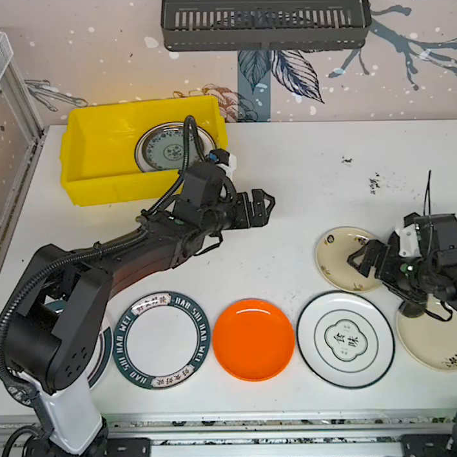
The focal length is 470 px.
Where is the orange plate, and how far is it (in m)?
(254, 339), 0.875 m
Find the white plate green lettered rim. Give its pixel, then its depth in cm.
(160, 340), 87.7 cm
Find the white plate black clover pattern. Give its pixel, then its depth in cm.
(344, 340), 87.3 cm
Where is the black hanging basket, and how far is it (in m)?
(193, 20), 0.968 m
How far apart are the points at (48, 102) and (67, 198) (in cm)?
32.1
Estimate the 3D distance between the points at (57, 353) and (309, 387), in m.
0.51
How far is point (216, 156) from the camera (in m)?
0.85
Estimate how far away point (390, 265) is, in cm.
81.1
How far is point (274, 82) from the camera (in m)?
1.21
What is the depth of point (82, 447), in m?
0.63
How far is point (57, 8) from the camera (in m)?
1.03
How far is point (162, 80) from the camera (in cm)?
120.3
